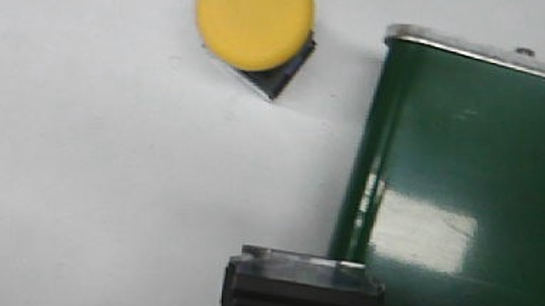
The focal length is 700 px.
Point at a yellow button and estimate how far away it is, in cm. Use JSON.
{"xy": [256, 5], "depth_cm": 22.5}
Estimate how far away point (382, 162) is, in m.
0.233
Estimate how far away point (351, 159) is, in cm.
30.0
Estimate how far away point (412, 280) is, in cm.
23.4
